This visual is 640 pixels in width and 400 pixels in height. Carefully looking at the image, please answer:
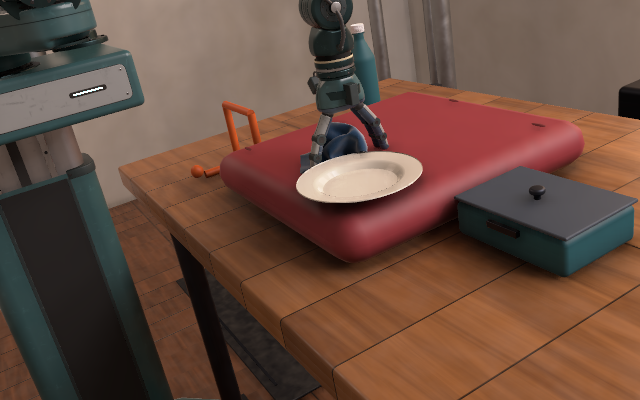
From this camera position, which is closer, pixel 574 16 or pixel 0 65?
pixel 0 65

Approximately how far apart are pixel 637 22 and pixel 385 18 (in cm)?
165.0

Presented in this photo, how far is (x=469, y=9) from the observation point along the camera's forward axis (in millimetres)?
3601

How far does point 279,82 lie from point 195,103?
1.797 feet

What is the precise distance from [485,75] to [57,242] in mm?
3108

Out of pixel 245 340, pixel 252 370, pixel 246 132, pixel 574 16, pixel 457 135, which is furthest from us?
pixel 574 16

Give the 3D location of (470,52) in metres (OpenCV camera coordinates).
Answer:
(0.918, -0.899, 3.718)

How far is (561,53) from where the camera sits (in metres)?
3.154

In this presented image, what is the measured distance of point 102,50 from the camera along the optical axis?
0.880 meters

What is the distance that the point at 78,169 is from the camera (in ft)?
3.413

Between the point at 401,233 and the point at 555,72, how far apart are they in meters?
2.765

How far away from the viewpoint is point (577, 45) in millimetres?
3056

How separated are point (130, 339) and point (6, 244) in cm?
29.7

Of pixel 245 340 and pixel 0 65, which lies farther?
pixel 245 340

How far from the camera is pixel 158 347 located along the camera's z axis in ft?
6.877

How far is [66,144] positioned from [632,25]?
2636 millimetres

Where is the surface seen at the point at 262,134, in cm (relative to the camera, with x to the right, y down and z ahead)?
(-13.7, -15.6, 145.5)

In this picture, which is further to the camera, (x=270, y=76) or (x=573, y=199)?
(x=270, y=76)

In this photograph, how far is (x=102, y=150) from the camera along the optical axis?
3.304 metres

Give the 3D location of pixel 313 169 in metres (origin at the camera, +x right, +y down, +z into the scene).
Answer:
(-0.010, -0.046, 0.917)

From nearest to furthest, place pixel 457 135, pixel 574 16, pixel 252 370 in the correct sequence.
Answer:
pixel 457 135, pixel 252 370, pixel 574 16

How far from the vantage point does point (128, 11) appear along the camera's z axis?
3.184m

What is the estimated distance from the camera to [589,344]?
23.70 inches
